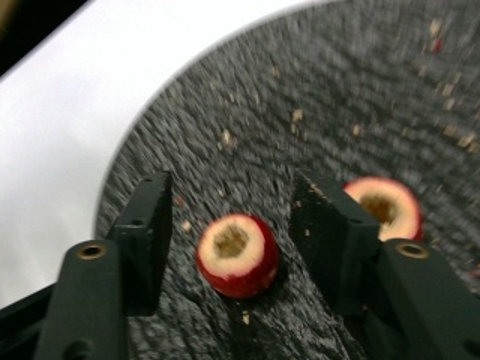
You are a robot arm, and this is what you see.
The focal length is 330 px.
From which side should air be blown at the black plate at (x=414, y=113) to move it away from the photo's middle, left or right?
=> left
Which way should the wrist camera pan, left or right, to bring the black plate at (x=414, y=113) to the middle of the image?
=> right
